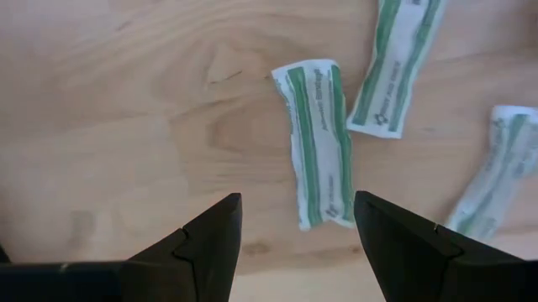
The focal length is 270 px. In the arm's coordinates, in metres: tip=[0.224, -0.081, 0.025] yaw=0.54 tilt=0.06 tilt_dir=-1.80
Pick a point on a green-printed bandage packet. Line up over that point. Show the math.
Green-printed bandage packet: at (307, 80)
Going straight down, the gripper lands at: (293, 169)
Gap right in the picture ≈ 0.005 m
Gap up in the picture ≈ 0.044 m
Picture right, in the arm's axes = (cos(yaw), sin(yaw)) = (cos(0.54), sin(0.54)) = (0.858, 0.514)
Picture up, in the arm's axes = (-sin(yaw), cos(yaw)) = (-0.514, 0.858)
Move = gap right × picture right + gap up × picture up = 0.005 × (0.858, 0.514) + 0.044 × (-0.514, 0.858) = (-0.018, 0.040) m
Goal = tip + move = (0.224, -0.081) + (-0.018, 0.040) = (0.206, -0.041) m
Distance to move = √((-0.018)² + 0.040²) = 0.044 m
Lined up before moving (within 0.02 m)? 0.044 ≥ 0.02, so no
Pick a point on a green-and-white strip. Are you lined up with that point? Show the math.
Green-and-white strip: at (475, 219)
Going straight down, the gripper lands at: (293, 169)
Gap right in the picture ≈ 0.097 m
Gap up in the picture ≈ -0.028 m
Picture right, in the arm's axes = (cos(yaw), sin(yaw)) = (cos(0.54), sin(0.54)) = (0.858, 0.514)
Picture up, in the arm's axes = (-sin(yaw), cos(yaw)) = (-0.514, 0.858)
Move = gap right × picture right + gap up × picture up = 0.097 × (0.858, 0.514) + (-0.028) × (-0.514, 0.858) = (0.098, 0.026) m
Goal = tip + move = (0.224, -0.081) + (0.098, 0.026) = (0.322, -0.055) m
Distance to move = √(0.098² + 0.026²) = 0.101 m
Lined up (within 0.02 m)? 0.101 ≥ 0.02, so no
